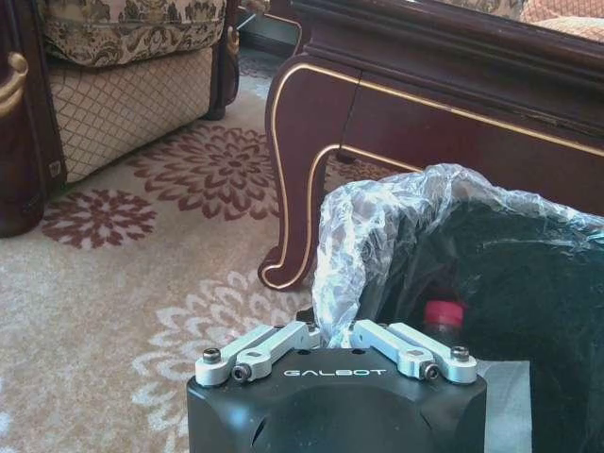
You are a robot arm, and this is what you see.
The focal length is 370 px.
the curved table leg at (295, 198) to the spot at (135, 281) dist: 325 mm.
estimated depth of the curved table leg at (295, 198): 603 mm.
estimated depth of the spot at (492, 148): 471 mm.
